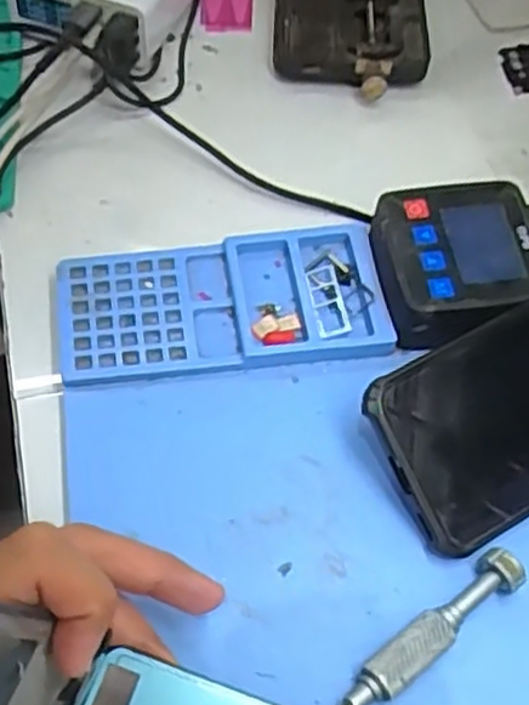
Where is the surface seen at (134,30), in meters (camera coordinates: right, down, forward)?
(-0.072, -0.174, 0.468)

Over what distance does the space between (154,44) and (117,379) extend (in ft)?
0.770

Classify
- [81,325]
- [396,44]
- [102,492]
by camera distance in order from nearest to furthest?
[102,492]
[81,325]
[396,44]

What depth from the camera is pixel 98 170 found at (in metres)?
0.454

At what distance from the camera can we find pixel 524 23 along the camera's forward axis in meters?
0.533

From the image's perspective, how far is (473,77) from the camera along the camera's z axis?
1.667 feet

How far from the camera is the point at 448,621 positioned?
299 mm

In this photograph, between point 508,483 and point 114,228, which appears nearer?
point 508,483

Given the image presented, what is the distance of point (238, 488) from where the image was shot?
33.6cm

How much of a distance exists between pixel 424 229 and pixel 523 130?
14.7 centimetres

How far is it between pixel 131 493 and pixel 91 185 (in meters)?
0.190

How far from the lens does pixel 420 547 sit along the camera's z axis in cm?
32.4

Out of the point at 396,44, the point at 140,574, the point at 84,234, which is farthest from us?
the point at 396,44

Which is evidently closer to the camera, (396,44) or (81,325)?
(81,325)

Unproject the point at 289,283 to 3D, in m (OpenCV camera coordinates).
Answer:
(0.011, -0.032, 0.397)

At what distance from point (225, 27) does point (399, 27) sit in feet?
0.347

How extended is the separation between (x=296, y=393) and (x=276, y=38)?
0.789 ft

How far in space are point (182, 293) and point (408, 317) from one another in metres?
0.104

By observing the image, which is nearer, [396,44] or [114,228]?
[114,228]

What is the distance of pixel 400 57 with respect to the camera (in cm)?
49.0

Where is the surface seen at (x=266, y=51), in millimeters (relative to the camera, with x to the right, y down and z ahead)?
(0, -173, 500)

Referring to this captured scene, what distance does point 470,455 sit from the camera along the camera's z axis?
332 mm

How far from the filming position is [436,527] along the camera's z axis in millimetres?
324
